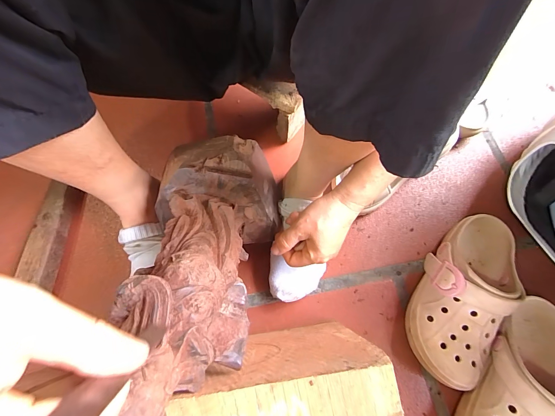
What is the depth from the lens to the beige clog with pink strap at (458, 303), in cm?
39.2
